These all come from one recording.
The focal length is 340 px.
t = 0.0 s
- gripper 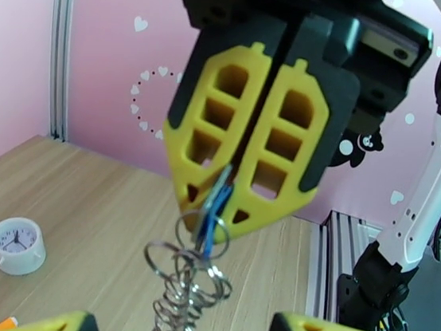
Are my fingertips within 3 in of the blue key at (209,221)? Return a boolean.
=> True
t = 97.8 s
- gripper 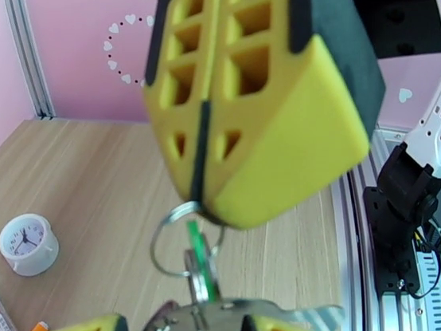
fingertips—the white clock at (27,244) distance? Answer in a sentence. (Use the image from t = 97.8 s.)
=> It measures 16.5 in.
